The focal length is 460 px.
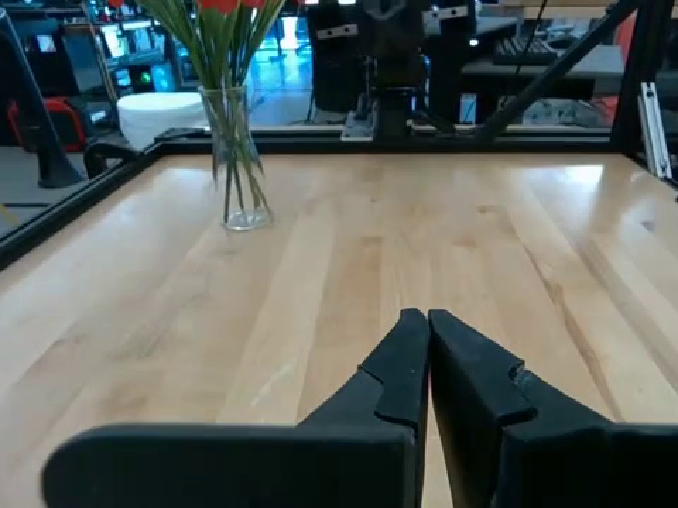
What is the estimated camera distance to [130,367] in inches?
12.58

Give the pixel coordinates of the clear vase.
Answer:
[239, 172]

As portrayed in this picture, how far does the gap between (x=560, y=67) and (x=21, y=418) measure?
746mm

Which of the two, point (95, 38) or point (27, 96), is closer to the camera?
point (27, 96)

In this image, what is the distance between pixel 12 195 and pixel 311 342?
3.88 m

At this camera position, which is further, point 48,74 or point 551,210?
point 48,74

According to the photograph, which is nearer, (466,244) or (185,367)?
(185,367)

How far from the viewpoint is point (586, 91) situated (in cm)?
104.1

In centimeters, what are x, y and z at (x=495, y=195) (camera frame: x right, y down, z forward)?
(19.9, -7.5, 56.5)

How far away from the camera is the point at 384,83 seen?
67.2 centimetres

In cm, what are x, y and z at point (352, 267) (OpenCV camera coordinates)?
(1.3, 1.2, 41.7)

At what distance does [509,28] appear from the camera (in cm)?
141.2

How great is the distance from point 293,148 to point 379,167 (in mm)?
163

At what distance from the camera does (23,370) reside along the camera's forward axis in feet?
1.07

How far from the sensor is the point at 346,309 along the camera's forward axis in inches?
14.18

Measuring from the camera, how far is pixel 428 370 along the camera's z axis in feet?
0.27

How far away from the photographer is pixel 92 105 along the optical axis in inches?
157.80

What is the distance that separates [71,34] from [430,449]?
4.69 meters
